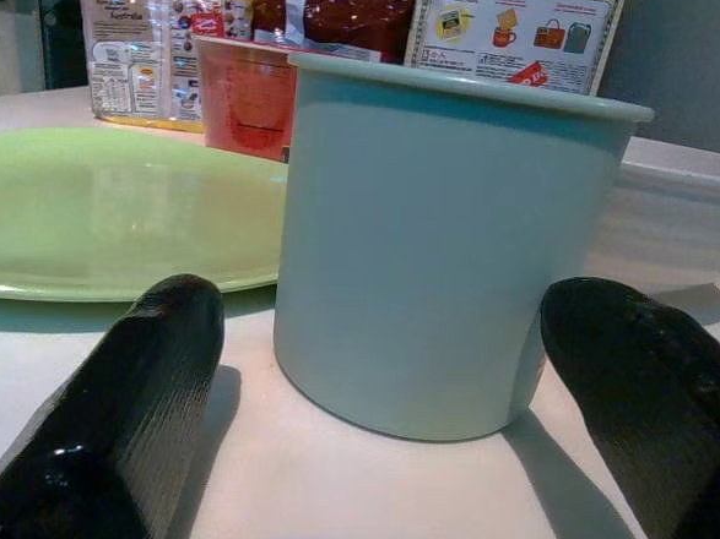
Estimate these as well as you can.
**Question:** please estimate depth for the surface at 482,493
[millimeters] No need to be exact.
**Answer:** about 109 millimeters

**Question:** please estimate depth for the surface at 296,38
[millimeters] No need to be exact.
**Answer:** about 443 millimeters

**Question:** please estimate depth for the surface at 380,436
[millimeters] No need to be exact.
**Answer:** about 120 millimeters

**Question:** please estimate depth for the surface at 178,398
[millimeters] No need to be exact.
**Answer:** about 74 millimeters

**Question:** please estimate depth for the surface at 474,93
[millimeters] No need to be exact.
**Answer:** about 82 millimeters

